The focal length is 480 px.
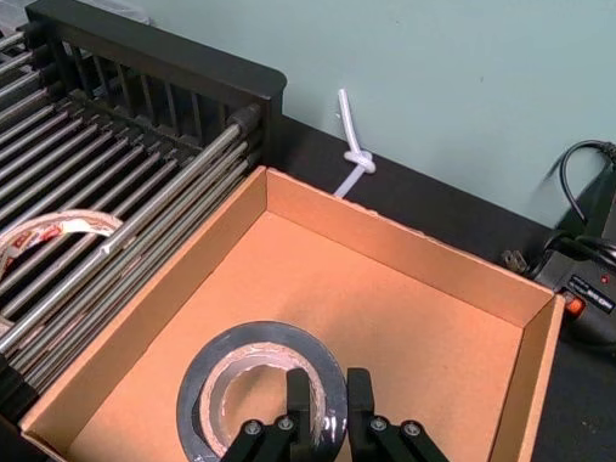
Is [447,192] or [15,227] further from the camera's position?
[447,192]

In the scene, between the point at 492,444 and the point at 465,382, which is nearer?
the point at 492,444

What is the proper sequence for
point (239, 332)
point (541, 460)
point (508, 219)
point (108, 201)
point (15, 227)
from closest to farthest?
point (239, 332) → point (541, 460) → point (15, 227) → point (108, 201) → point (508, 219)

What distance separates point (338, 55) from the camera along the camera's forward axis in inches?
14.38

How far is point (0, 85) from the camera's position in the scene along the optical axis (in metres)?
0.39

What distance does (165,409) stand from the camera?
0.815 ft

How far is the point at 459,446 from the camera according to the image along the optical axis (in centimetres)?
24.2

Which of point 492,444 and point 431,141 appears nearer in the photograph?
point 492,444

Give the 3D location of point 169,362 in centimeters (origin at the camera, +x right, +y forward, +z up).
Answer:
(-7.7, 26.5, -7.3)

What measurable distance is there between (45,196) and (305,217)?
185mm

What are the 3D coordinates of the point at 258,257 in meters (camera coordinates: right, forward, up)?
(-0.033, 0.317, -0.017)

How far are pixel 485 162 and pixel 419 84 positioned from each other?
0.07 meters

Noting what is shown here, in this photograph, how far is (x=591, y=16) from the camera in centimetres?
26.3

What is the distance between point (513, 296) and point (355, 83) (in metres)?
0.20

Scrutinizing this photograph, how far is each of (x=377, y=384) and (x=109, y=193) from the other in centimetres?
22.0

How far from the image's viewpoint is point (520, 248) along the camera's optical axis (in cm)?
33.4

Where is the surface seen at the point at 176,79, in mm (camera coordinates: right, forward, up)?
(-87, 319, 101)

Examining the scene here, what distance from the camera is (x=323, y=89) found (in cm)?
39.2

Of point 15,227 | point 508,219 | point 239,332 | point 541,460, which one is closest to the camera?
point 239,332

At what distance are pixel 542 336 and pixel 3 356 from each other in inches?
9.95

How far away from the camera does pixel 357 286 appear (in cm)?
30.6

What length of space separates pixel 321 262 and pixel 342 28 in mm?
172

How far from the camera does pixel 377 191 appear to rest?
1.204 feet
